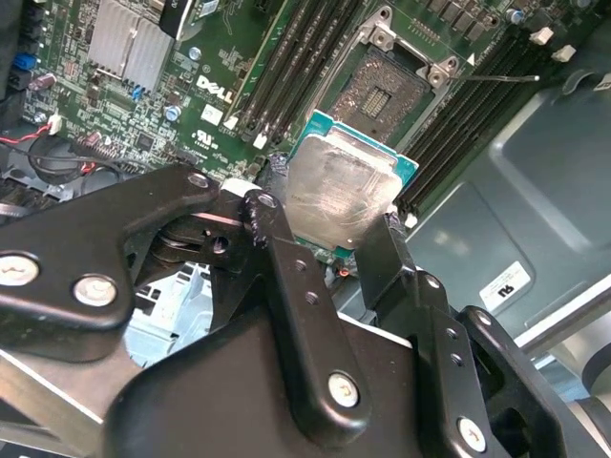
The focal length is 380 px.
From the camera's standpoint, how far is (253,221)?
0.101 meters

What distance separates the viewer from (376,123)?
27.1cm

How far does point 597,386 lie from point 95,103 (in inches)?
17.71

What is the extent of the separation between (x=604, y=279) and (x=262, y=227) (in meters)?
0.153

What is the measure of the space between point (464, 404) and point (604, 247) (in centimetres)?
15.4

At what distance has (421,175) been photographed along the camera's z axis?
0.968 ft

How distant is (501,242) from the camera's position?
0.232 m

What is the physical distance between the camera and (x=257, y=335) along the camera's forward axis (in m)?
0.072

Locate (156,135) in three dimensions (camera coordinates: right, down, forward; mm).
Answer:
(-110, -69, 282)

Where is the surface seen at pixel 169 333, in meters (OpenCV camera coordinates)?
(-0.103, 0.082, 0.290)

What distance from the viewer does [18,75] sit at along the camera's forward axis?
0.248 metres

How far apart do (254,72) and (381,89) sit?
0.087m

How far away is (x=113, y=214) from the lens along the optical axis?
0.251 feet

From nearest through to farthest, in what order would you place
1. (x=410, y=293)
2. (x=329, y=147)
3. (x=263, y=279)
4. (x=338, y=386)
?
1. (x=338, y=386)
2. (x=263, y=279)
3. (x=410, y=293)
4. (x=329, y=147)

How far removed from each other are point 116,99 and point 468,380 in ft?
0.917

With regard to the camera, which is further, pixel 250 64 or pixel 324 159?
pixel 250 64

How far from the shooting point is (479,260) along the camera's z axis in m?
0.242

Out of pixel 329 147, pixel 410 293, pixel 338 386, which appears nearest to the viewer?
pixel 338 386

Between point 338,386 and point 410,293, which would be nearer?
point 338,386

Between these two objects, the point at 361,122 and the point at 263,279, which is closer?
the point at 263,279

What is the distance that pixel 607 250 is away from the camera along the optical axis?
17.4cm

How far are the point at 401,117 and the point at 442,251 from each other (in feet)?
0.334

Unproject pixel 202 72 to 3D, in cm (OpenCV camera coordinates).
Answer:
(-6.8, -10.5, 25.6)
